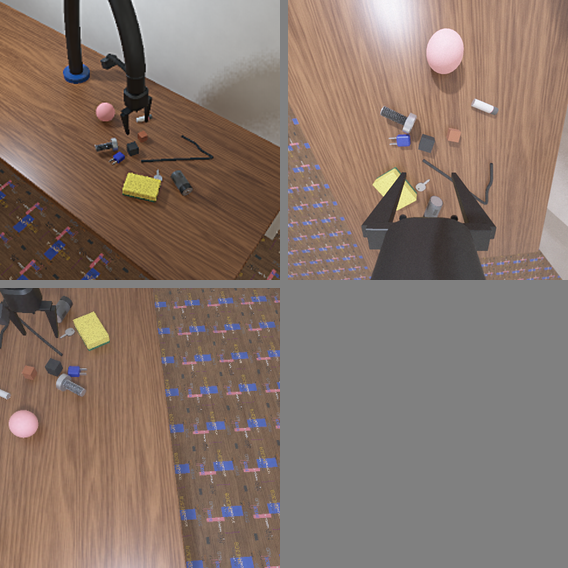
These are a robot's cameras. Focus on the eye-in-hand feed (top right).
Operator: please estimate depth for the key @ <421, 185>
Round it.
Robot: ~0.30 metres
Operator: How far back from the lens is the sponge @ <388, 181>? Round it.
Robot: ~0.26 metres
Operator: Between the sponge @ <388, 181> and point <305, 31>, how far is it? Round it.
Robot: ~0.30 metres
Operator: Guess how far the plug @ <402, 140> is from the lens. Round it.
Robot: ~0.24 metres
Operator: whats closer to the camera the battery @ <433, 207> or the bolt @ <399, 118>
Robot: The bolt
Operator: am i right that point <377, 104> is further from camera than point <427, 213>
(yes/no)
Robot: No
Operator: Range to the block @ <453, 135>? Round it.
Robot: ~0.24 metres
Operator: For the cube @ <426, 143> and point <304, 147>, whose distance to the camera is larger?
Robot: Point <304, 147>
